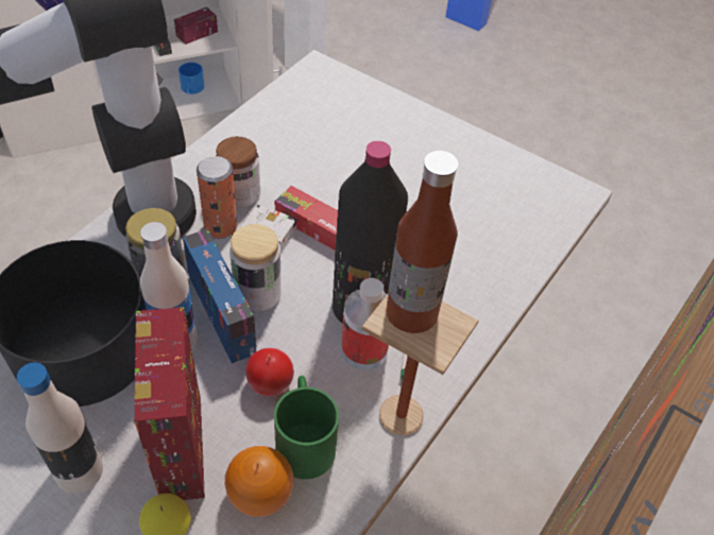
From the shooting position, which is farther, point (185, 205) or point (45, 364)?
point (185, 205)

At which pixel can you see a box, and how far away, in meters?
[220,295], 1.053 meters

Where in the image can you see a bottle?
[355, 340]

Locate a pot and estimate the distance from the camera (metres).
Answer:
(50, 323), 1.113 metres

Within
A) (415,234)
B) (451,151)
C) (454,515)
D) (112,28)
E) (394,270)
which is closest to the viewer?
(415,234)

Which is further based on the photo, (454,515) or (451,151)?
(454,515)

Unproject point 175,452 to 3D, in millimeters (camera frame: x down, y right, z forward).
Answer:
(205, -201, 866)

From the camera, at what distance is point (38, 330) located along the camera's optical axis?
1104mm

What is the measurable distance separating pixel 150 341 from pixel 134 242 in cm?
25.8

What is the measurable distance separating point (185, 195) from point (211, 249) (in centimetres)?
18.2

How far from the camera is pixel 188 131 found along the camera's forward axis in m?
2.787

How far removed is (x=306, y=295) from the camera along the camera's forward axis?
3.864ft

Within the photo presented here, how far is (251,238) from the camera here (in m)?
1.081

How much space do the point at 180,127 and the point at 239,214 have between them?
21.7cm

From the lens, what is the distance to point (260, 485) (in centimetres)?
91.0

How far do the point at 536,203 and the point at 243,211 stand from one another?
19.03 inches

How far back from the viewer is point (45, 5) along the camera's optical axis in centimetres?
126.5

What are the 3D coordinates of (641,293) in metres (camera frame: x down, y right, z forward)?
(0.079, 0.859, 2.439)

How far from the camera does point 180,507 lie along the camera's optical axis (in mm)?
910

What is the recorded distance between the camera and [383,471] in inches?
39.70
